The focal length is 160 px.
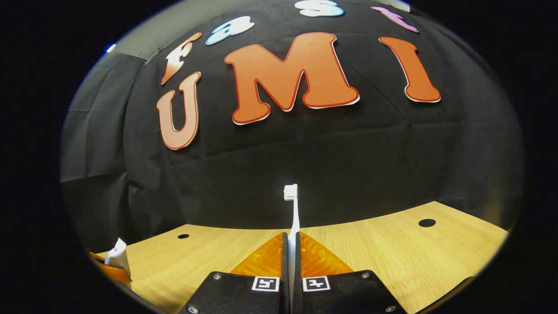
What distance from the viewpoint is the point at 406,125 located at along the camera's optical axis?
0.413 m

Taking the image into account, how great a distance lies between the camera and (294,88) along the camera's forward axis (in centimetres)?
46.8

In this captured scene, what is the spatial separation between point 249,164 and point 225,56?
1.705 feet

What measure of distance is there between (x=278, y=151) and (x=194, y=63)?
25.02 inches

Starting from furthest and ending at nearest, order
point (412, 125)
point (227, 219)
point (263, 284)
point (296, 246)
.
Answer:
1. point (227, 219)
2. point (412, 125)
3. point (296, 246)
4. point (263, 284)

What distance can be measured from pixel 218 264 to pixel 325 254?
0.450m

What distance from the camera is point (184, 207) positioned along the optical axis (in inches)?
24.89

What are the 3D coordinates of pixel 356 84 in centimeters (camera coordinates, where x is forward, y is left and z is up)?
(43.0, -25.3, 27.9)

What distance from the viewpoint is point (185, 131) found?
22.34 inches

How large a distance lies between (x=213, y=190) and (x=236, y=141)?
243 millimetres

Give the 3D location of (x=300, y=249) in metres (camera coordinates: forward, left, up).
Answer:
(0.105, -0.016, -0.083)

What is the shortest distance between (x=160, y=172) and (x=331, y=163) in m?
0.803

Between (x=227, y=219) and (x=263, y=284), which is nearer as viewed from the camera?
(x=263, y=284)

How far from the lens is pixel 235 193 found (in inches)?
22.16

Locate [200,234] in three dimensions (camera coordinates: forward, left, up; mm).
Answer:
(575, 369, -387)

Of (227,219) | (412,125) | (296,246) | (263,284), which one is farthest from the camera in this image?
(227,219)

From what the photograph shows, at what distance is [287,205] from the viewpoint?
536 mm

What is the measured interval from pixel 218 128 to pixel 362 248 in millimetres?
654

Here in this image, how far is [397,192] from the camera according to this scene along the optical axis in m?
0.453

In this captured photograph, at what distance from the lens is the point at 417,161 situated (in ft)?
1.377

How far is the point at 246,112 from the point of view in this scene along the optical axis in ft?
1.644

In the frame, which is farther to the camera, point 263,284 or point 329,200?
point 329,200
